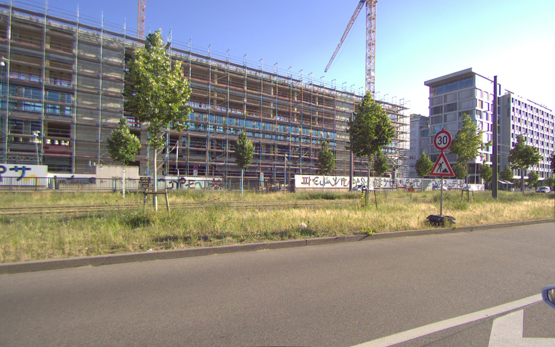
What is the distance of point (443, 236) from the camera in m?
7.33

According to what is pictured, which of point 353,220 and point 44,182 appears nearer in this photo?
point 353,220

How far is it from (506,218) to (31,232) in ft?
46.7

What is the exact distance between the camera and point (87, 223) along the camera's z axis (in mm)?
7942

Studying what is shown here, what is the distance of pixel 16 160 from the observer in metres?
33.5

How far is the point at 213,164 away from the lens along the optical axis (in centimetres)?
4681

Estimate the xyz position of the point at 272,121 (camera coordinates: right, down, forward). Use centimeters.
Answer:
(-138, -937, 5171)

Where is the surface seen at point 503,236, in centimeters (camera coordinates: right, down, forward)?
(594, 155, 755)

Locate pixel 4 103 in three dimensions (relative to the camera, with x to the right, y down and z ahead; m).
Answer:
(-30.54, -7.65, 31.60)

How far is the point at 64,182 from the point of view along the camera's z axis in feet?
103

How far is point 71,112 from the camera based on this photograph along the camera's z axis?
36540 millimetres

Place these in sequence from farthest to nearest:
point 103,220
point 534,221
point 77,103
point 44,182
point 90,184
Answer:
point 77,103 → point 90,184 → point 44,182 → point 534,221 → point 103,220

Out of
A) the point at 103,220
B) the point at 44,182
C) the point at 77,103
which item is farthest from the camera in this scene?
the point at 77,103

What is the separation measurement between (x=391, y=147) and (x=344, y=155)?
1812cm

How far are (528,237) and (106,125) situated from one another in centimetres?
4316

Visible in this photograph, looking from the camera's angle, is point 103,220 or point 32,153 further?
point 32,153

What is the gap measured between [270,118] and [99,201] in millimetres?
36766

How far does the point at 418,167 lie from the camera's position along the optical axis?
144ft

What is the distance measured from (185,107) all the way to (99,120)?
1427 inches

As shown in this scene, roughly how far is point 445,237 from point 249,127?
43.6 m

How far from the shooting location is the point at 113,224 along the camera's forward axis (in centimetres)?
765

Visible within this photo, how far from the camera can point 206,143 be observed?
4418cm

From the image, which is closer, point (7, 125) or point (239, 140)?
point (239, 140)
